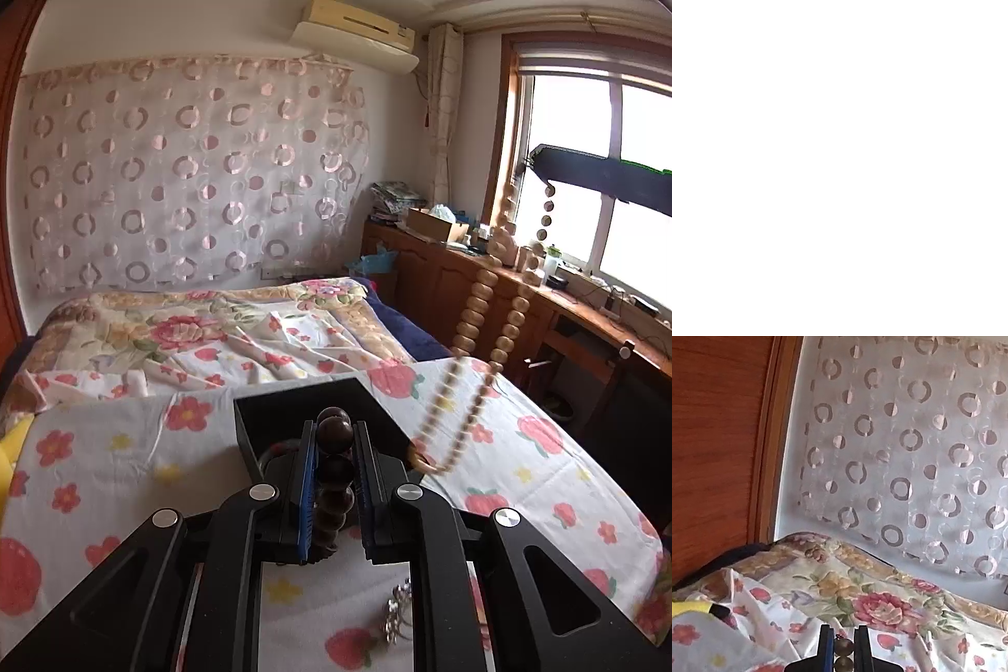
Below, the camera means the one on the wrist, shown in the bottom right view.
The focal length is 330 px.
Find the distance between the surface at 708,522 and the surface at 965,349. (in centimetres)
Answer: 174.3cm
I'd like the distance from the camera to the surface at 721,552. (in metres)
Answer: 1.280m
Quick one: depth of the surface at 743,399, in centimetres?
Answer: 118.0cm
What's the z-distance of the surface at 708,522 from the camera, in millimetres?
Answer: 1174mm
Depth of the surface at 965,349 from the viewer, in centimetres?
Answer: 176.0cm
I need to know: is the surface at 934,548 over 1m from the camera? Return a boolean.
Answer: true
